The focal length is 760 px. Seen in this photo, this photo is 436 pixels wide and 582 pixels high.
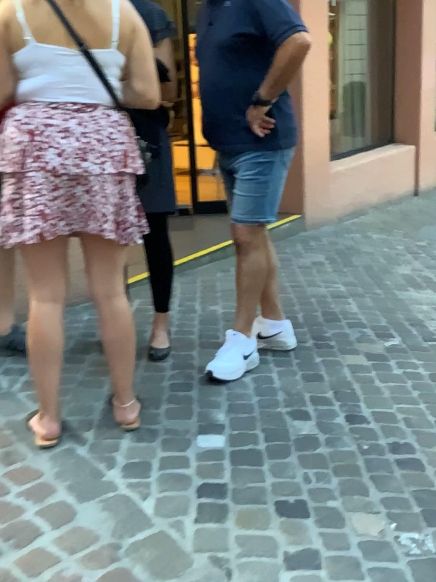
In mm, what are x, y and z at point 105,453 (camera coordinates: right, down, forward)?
(-336, 485, 2336)

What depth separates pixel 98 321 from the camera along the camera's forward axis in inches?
91.9

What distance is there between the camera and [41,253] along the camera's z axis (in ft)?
7.43

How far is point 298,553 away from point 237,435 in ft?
2.13

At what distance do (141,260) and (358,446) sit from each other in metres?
1.18

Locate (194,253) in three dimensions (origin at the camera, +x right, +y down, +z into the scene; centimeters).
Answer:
(-15, -24, 485)

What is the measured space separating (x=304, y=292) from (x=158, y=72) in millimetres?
1634

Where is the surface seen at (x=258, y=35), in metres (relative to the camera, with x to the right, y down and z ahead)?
(0.15, -0.93, 2.74)

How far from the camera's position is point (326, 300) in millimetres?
3982

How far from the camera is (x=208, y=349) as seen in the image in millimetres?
3235

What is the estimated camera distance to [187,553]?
73.2 inches

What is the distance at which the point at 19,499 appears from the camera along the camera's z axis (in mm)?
2104

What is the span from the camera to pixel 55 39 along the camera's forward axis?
212 centimetres

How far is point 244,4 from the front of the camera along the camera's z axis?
2.71 meters

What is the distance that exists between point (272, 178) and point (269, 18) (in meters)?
0.59

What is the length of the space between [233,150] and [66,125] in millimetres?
830

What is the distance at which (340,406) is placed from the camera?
2697mm
